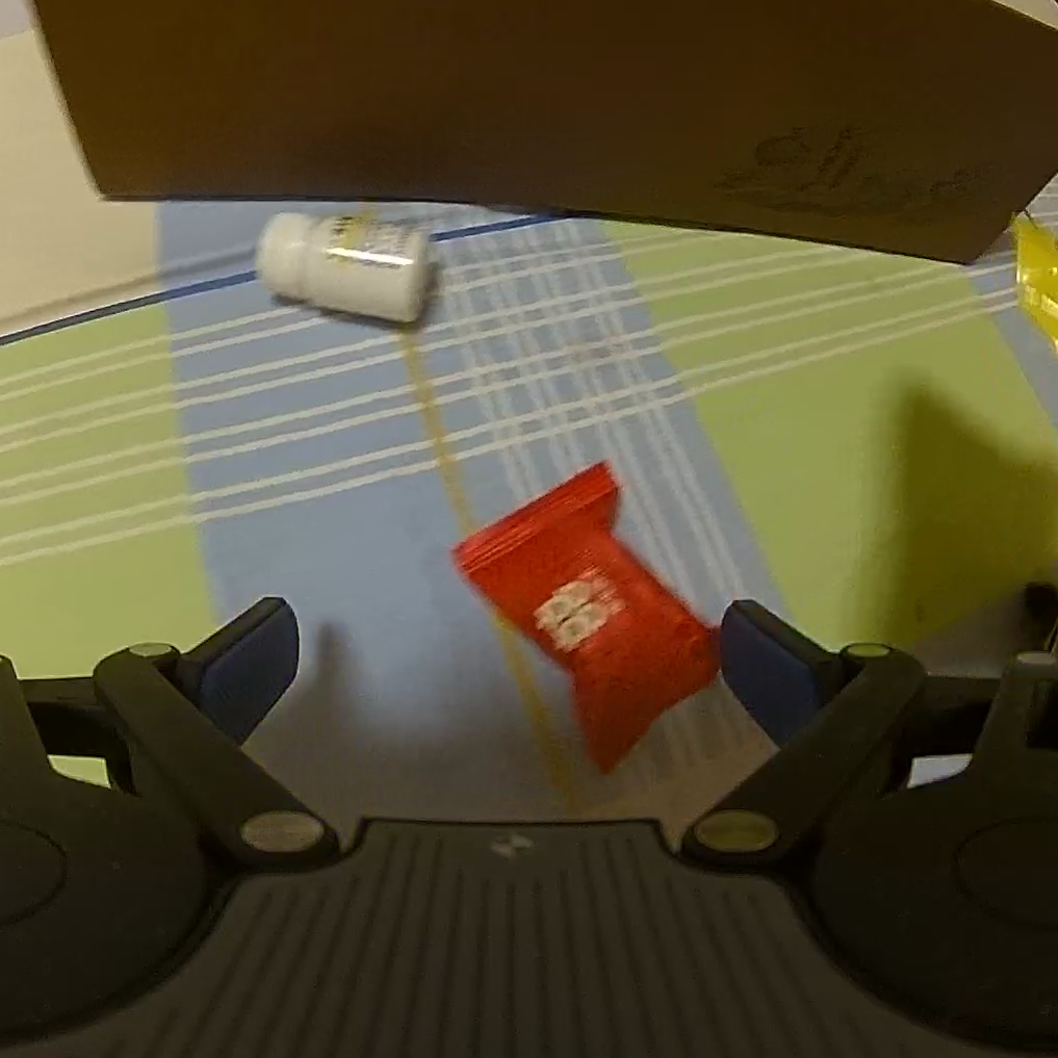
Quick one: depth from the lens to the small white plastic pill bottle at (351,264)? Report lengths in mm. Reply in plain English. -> The camera sees the small white plastic pill bottle at (351,264) at a depth of 208 millimetres.
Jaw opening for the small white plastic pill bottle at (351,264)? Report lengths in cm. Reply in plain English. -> The small white plastic pill bottle at (351,264) is roughly 2.7 centimetres across.
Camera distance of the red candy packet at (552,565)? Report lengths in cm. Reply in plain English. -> In this image, the depth of the red candy packet at (552,565) is roughly 18.6 centimetres.
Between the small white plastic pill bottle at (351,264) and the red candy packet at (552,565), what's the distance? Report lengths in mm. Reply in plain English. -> The 3D distance between the small white plastic pill bottle at (351,264) and the red candy packet at (552,565) comes to 98 millimetres.
